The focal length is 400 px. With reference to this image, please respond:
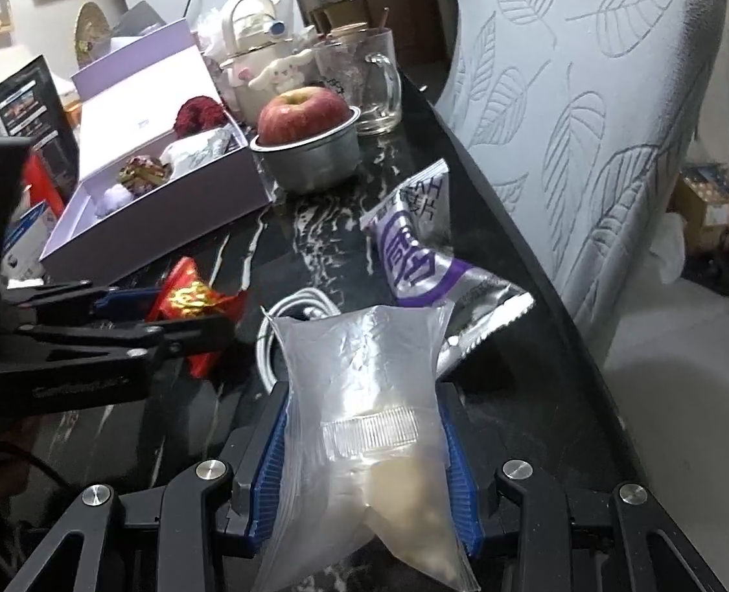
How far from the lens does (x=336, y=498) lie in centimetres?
8.0

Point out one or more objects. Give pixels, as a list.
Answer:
- clear bag [367,415]

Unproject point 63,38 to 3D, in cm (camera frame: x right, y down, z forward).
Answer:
(-79.0, -66.6, 64.9)

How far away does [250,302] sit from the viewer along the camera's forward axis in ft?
0.819

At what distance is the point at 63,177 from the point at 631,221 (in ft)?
2.431

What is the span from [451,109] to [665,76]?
396 millimetres

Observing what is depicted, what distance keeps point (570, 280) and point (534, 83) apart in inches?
8.58

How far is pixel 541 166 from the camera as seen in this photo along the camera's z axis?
0.354 metres

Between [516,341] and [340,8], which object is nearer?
[516,341]

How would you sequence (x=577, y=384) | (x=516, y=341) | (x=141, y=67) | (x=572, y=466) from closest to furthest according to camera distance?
(x=572, y=466) < (x=577, y=384) < (x=516, y=341) < (x=141, y=67)

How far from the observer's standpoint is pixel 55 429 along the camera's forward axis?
0.200m

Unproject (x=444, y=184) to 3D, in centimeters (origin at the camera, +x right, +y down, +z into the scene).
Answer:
(4.5, -6.2, 21.2)

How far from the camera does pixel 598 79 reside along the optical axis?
262 mm

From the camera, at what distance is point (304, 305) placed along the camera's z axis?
221 millimetres

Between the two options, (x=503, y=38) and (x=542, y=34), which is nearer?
(x=542, y=34)

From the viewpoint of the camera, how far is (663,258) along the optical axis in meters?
1.056

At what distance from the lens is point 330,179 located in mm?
313

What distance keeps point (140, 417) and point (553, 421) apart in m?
0.215
